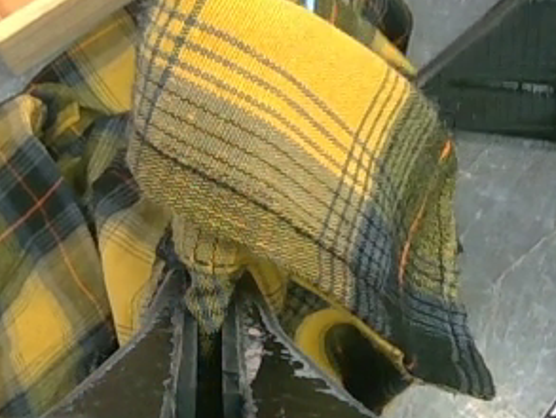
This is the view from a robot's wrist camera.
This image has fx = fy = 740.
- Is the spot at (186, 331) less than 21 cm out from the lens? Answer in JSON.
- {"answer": true}
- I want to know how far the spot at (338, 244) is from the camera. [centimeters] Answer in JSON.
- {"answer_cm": 11.5}
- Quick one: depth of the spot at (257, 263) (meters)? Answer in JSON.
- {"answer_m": 0.119}
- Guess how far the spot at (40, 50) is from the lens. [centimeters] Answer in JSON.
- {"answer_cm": 57.7}
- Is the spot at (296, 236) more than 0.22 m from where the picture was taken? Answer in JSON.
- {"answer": false}
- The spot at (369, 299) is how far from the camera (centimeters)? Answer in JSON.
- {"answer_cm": 12.0}
